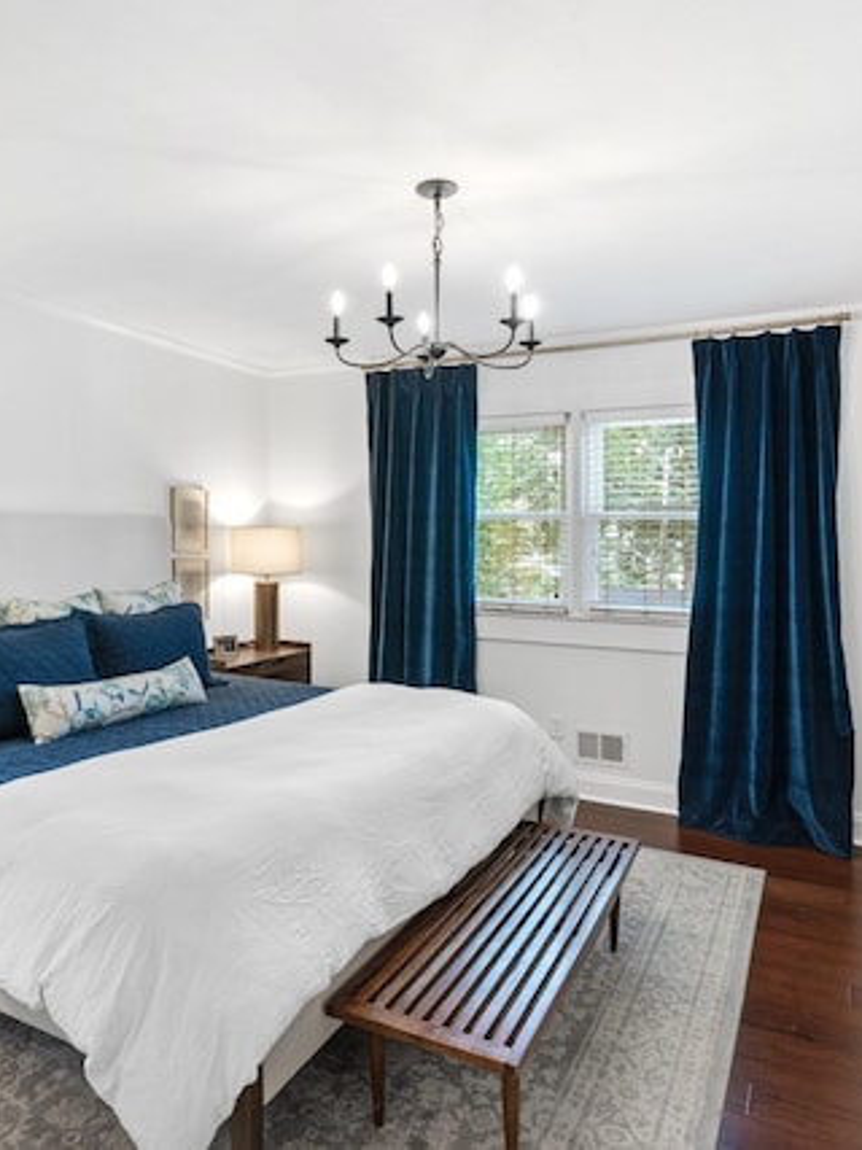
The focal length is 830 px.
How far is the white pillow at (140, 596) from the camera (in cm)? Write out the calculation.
Endpoints: (100, 605), (182, 591)
True size ~ 36.8 cm
Size in pixels = sqrt((182 - 100)**2 + (605 - 591)**2) = 83 px
Distance = focal length * true size / size in pixels = 830 * 36.8 / 83 = 368.0 cm
